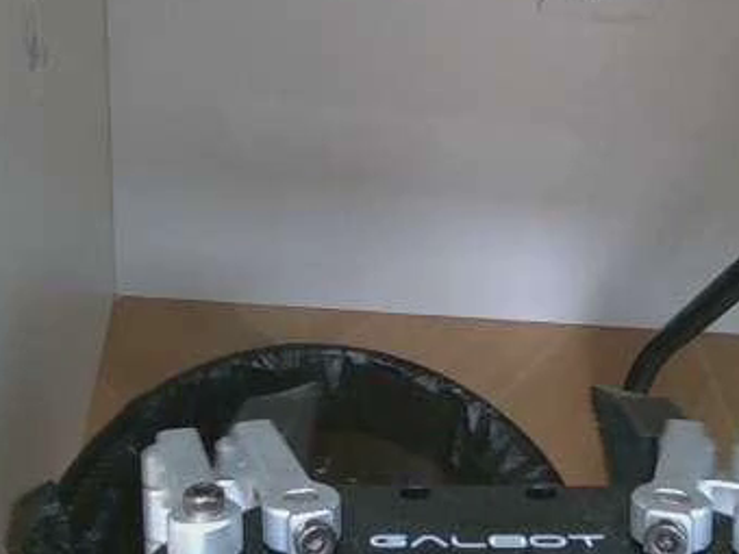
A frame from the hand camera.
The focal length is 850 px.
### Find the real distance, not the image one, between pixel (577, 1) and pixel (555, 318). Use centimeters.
36.9 centimeters

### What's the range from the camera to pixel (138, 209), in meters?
0.753 meters

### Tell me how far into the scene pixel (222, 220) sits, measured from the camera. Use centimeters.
77.1 centimeters

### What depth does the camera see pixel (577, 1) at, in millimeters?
635 millimeters

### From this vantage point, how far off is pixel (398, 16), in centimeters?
63.5 centimeters

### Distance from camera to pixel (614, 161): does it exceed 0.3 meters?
Yep

